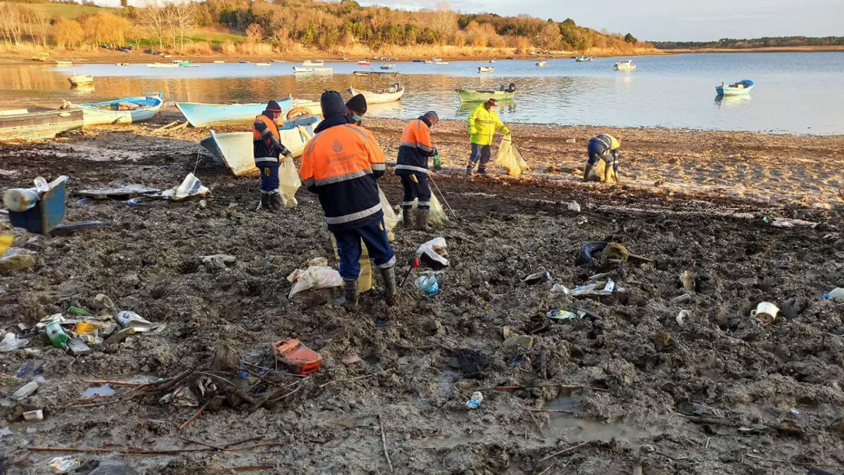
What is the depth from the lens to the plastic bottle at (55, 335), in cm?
406.6
